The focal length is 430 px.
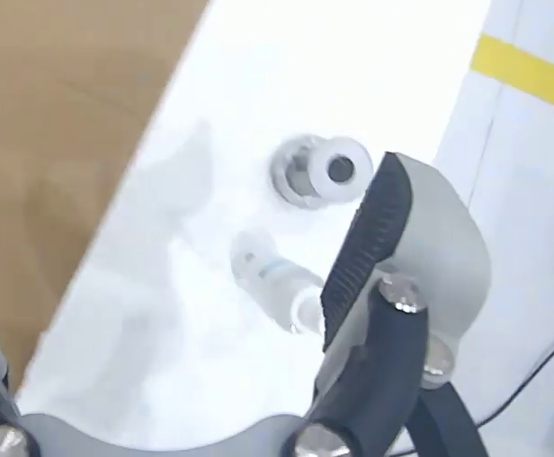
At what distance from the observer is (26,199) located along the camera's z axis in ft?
0.52

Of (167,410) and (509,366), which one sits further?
(509,366)

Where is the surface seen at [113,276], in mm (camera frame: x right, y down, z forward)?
(-126, 42, 333)

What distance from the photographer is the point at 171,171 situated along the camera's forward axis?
33.3 cm

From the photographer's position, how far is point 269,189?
14.08 inches

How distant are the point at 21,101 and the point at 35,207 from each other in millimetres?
44

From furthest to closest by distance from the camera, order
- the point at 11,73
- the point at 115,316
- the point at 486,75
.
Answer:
the point at 486,75 > the point at 115,316 > the point at 11,73

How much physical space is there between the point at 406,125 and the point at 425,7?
0.11 m

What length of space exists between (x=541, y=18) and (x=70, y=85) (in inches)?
51.24

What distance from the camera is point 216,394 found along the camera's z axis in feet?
1.21

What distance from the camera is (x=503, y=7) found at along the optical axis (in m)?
1.09

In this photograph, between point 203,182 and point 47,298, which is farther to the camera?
point 203,182

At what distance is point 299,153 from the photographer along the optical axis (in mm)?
341

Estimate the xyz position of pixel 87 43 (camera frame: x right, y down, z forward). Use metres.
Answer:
(-0.075, -0.071, 0.156)

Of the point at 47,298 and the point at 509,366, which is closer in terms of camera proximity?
the point at 47,298

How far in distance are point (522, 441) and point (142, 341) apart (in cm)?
111.3

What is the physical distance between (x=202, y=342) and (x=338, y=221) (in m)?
0.14

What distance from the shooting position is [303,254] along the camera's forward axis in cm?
37.3

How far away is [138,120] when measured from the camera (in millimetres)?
162

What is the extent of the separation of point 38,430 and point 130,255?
284 millimetres

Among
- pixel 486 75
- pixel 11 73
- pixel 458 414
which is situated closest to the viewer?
pixel 458 414

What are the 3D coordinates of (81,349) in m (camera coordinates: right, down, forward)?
(-0.150, 0.097, 0.334)

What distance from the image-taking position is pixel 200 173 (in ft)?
1.11
